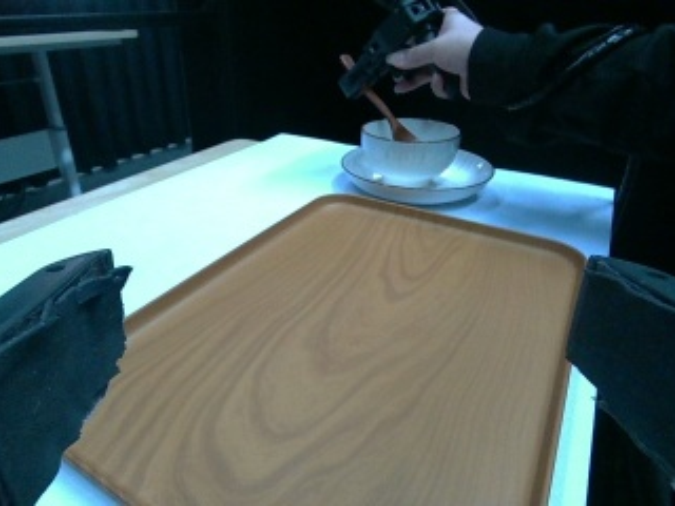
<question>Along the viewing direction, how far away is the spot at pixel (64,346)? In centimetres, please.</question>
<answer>7.0 cm or so.</answer>
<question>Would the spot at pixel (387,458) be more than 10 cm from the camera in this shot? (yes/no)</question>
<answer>Yes.</answer>
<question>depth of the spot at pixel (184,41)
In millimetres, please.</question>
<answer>Maybe 1476 mm.</answer>
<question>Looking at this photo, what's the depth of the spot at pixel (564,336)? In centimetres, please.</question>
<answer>I'd say 33.0 cm.</answer>
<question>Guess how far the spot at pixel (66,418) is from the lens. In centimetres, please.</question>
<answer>Approximately 7.1 cm.</answer>
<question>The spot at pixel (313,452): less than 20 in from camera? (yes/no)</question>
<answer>Yes.</answer>
